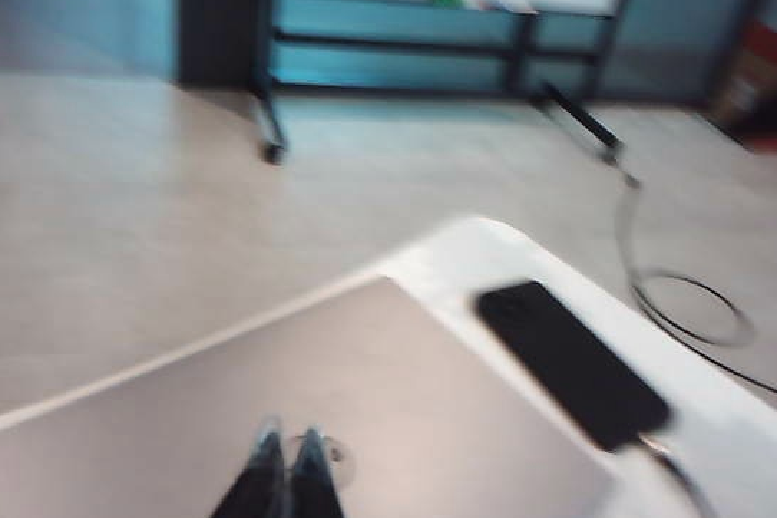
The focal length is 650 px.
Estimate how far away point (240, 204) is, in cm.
180.5
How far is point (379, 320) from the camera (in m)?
0.504
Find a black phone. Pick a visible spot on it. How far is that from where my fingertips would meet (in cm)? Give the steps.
Where the fingertips would meet: pixel (289, 456), depth ≈ 9.5 cm
Black phone: pixel (594, 386), depth ≈ 49.0 cm
Ahead = object depth - fingertip depth = 49.0 - 9.5 = 39.5 cm
Right of the fingertips ≈ 19.0 cm
Down from the fingertips ≈ 10.5 cm
Total distance = √(ahead² + right² + down²) = √(39.5² + 19.0² + 10.5²) = 45.1 cm
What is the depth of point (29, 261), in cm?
148.5
